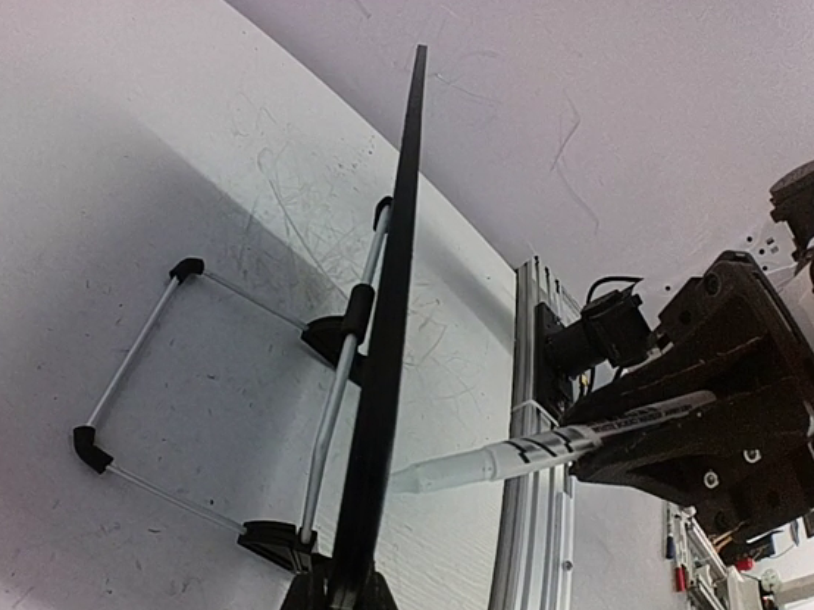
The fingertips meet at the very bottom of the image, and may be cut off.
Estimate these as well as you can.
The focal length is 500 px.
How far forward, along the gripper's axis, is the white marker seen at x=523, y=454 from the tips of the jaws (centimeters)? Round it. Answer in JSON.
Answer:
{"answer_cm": 4}
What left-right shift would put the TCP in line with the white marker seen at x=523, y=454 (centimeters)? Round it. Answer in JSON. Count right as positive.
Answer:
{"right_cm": 5}
